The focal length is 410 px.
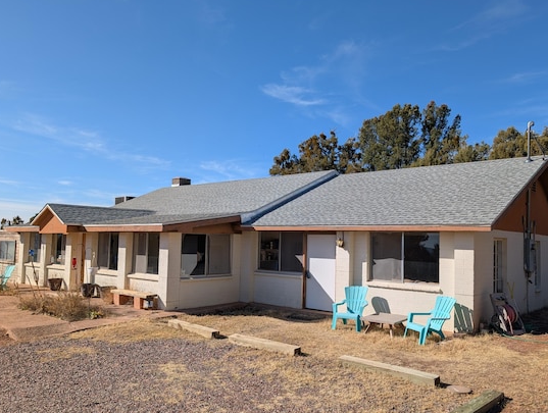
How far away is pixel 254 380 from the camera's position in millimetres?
5894

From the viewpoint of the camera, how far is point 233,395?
5314 millimetres

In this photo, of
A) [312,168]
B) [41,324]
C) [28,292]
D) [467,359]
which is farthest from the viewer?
[312,168]

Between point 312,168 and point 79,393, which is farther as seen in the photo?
point 312,168

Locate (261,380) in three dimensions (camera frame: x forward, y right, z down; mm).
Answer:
(5896, -173, 2516)

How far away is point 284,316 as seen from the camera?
1121cm

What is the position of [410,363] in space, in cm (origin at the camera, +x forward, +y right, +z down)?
(693, 236, 271)

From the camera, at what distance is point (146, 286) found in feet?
42.0

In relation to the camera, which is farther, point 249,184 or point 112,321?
point 249,184

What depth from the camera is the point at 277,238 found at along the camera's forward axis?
13121 mm

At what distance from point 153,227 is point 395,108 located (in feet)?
81.5

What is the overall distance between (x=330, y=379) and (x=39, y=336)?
6.31 m

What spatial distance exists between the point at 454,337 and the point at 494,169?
581 centimetres

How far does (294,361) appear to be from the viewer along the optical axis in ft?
22.5

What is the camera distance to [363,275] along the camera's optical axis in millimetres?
10727

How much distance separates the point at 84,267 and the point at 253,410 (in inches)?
504

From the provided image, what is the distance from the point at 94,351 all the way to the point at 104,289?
703cm

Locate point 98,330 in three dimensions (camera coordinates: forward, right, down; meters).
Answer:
(9.22, -3.85, 2.74)

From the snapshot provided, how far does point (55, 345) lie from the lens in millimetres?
7959

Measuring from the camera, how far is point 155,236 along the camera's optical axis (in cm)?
1297

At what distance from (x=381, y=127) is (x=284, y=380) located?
28.3 meters

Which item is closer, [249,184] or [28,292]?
[28,292]

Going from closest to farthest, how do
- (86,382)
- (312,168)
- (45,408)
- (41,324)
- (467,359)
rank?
1. (45,408)
2. (86,382)
3. (467,359)
4. (41,324)
5. (312,168)
